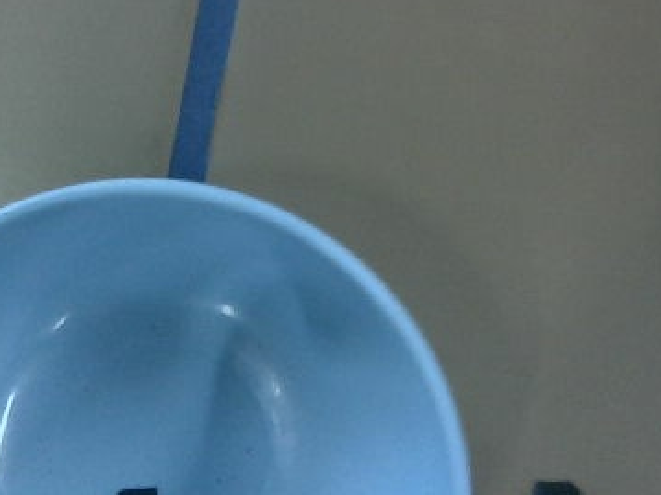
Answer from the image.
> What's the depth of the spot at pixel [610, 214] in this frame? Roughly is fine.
around 10 inches
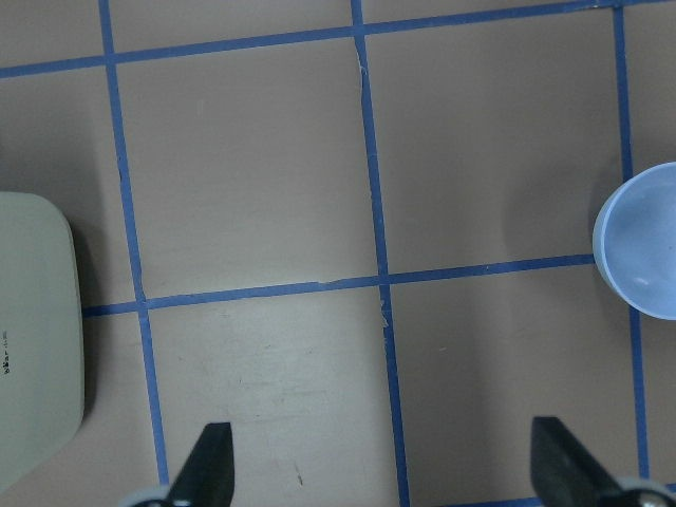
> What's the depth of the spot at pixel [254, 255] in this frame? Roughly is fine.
around 19 inches
